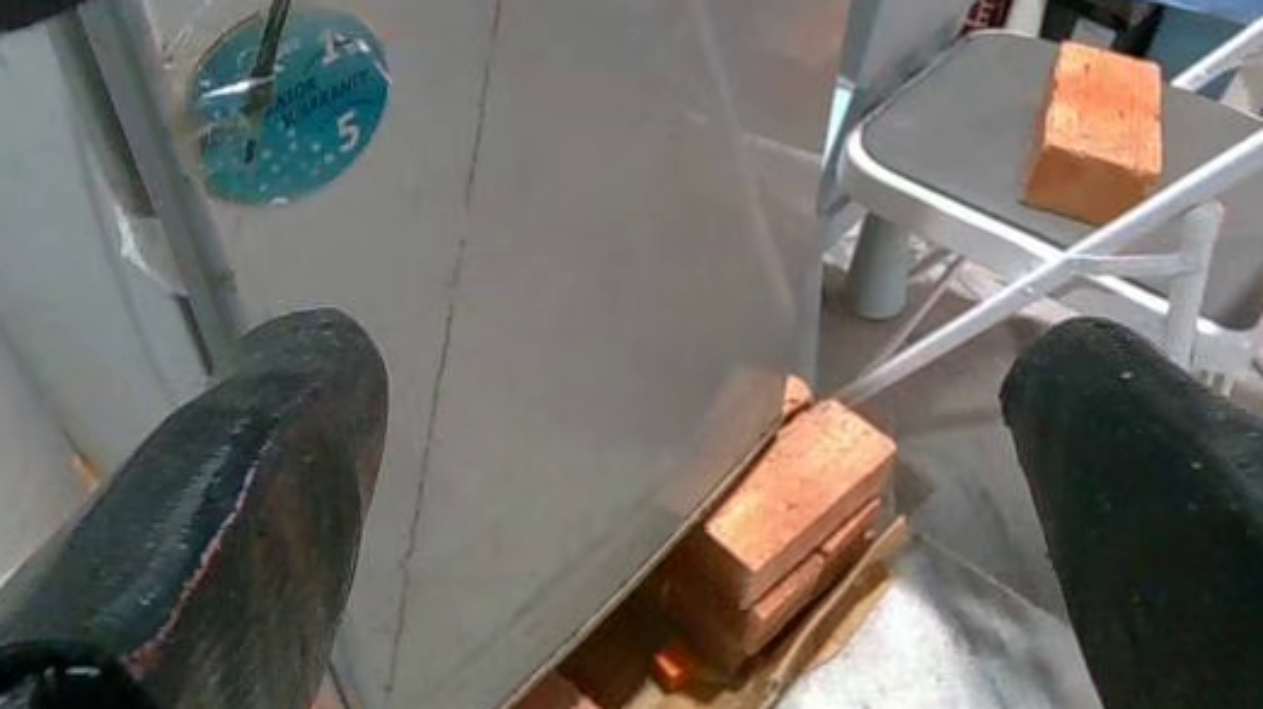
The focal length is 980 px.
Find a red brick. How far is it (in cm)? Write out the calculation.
Location: (1097, 165)
Opposite edges: (1043, 123), (1161, 152)
Span in the image = sqrt((1161 - 1043)**2 + (152 - 123)**2) = 122 px
True span ~ 9.4 cm
Depth = focal length * true span / span in the image = 980 * 9.4 / 122 = 75.5 cm
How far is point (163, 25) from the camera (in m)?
0.28
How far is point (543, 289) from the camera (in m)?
0.47
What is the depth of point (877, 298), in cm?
118.1
